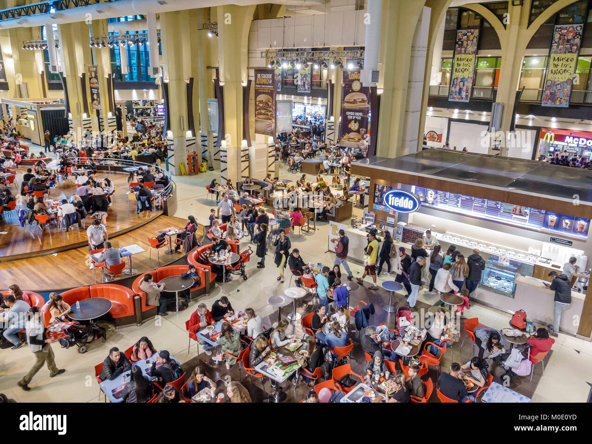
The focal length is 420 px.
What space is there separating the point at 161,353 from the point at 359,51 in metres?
11.7

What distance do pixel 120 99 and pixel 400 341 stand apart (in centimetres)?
3597

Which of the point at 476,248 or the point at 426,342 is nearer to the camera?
the point at 426,342

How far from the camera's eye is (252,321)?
712cm

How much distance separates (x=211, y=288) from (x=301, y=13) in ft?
53.9

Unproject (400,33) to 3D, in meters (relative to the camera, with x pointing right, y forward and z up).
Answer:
(3.21, 13.00, 5.82)

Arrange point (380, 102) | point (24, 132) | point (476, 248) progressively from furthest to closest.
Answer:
point (24, 132)
point (380, 102)
point (476, 248)

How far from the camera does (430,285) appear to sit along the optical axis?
10.2 meters

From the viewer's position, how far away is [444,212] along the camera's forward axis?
489 inches

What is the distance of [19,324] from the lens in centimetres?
712

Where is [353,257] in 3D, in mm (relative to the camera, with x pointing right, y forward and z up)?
(1651, 12203, -1040)

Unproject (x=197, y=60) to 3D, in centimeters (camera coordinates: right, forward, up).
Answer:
(-491, 2109, 807)

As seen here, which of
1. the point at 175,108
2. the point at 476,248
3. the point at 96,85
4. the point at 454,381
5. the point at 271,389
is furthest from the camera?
the point at 96,85

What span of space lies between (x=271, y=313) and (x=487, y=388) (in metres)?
4.56

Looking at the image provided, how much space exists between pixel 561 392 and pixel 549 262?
3.98m

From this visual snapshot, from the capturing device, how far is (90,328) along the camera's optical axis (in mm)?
7941

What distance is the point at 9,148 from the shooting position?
73.1ft

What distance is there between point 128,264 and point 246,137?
30.3 ft

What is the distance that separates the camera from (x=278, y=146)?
23.2 meters

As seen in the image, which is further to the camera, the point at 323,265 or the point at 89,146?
the point at 89,146

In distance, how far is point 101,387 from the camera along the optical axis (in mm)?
5881

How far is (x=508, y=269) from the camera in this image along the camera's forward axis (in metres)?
9.66

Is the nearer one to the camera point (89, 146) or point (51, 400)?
point (51, 400)
